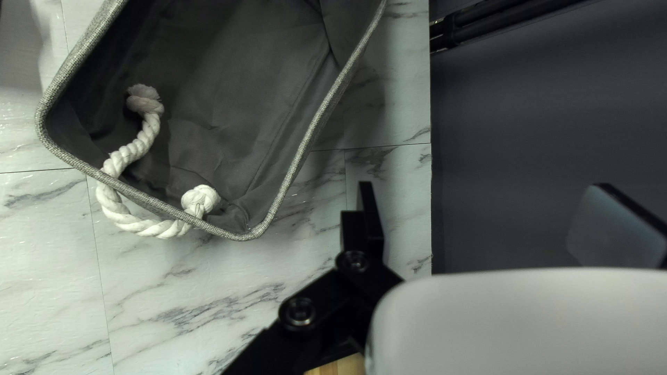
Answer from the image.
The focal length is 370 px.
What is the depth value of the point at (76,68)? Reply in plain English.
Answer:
Maybe 10.8 in.
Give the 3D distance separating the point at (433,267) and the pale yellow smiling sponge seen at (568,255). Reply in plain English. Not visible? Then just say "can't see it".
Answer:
can't see it
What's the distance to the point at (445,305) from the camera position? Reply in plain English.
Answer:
Approximately 2.8 in.
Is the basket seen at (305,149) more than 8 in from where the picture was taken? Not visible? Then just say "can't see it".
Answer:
yes
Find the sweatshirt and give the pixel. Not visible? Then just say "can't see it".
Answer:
can't see it
